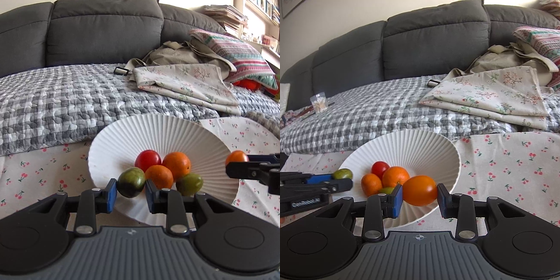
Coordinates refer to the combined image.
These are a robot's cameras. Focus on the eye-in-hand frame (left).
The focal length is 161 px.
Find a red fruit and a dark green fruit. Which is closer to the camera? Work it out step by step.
Red fruit: pixel (147, 157), depth ≈ 21.0 cm
Dark green fruit: pixel (131, 185), depth ≈ 13.8 cm
Compare the depths: 13.8 < 21.0
Closer: dark green fruit
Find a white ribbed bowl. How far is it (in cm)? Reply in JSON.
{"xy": [176, 133], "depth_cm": 27.9}
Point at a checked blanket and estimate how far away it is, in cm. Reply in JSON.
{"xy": [47, 103], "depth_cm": 27.9}
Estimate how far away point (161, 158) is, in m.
0.259
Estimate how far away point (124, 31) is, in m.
0.618
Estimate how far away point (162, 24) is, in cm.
67.3
